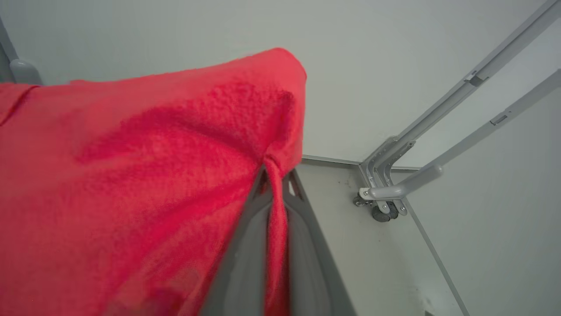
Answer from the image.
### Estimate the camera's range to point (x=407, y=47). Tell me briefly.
That's 0.516 meters.

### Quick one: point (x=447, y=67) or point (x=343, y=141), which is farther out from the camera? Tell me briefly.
Point (x=343, y=141) is deeper.

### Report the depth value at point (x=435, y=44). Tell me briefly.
The depth is 0.522 meters.

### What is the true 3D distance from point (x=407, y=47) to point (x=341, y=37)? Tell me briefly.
The distance is about 0.186 meters.

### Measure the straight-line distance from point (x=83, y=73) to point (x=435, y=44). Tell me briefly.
Around 0.796 meters, point to point.

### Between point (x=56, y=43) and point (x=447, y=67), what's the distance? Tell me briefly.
Somewhere around 0.890 meters.

